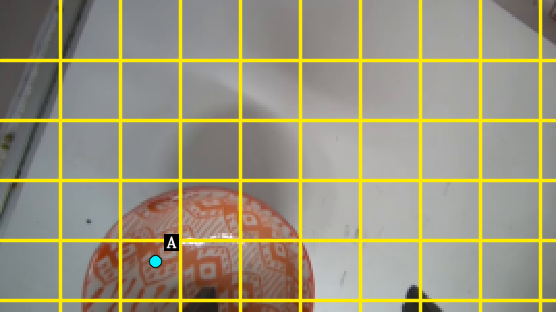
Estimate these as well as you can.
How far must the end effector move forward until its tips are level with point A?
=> Around 29 mm to go.
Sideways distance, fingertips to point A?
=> I'd say 83 mm left.
